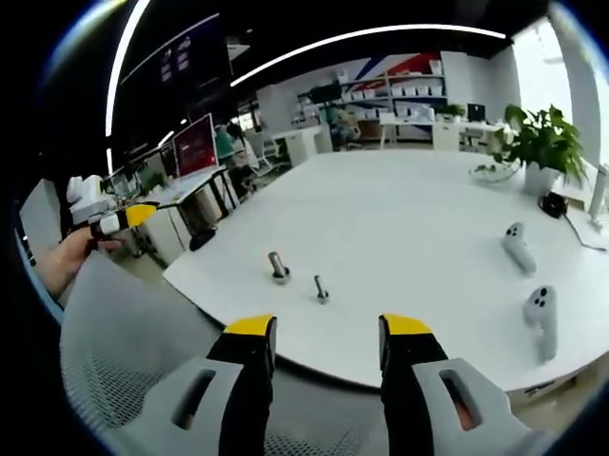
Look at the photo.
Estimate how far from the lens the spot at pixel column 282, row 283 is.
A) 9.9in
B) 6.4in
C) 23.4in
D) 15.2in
D
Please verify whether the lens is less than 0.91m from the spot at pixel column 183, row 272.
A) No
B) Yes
B
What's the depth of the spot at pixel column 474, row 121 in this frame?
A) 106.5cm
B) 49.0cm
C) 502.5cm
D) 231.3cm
D
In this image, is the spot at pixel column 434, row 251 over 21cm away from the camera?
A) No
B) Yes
B
